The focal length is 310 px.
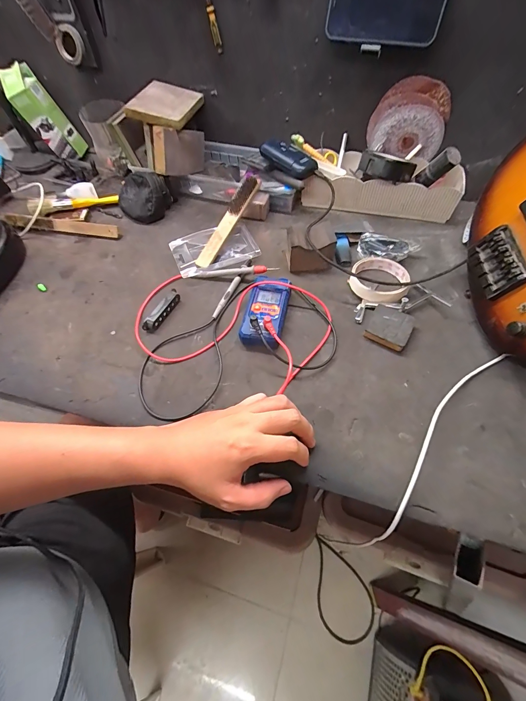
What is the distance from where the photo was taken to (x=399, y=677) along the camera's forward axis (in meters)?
0.678

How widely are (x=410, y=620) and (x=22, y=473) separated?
85.9 cm

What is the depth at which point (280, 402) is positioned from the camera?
0.332m

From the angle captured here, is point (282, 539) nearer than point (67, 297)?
No

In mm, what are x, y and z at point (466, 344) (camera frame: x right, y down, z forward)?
(280, -8, 421)

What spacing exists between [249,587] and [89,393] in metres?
0.838

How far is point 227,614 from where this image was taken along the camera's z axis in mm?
878

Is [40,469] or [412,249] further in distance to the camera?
[412,249]

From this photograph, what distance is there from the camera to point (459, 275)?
0.494 meters

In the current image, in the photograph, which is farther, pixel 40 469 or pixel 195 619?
pixel 195 619

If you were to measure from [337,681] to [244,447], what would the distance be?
93.4 centimetres

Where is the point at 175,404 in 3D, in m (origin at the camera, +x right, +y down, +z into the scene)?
(-0.111, 0.069, 0.392)

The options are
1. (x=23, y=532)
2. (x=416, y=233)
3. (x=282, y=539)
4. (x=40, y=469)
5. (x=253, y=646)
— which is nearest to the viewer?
(x=40, y=469)

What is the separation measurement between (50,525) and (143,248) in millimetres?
476

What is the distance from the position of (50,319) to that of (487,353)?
0.633 meters

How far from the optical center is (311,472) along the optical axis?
347 millimetres

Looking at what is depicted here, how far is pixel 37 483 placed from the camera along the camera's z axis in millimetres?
300

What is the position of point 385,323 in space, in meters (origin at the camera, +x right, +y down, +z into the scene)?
(0.171, -0.037, 0.430)

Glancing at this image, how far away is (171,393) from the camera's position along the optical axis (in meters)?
0.402

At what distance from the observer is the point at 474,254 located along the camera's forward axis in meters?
0.432

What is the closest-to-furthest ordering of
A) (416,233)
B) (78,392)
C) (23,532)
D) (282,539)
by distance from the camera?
1. (78,392)
2. (23,532)
3. (416,233)
4. (282,539)

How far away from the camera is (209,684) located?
32.05 inches

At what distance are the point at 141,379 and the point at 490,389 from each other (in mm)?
452
